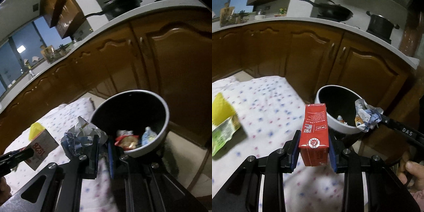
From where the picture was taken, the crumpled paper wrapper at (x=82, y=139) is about 12 centimeters away.
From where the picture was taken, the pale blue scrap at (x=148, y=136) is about 30 centimeters away.
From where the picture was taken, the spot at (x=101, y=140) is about 12 centimeters away.
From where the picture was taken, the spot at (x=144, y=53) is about 43 centimeters away.
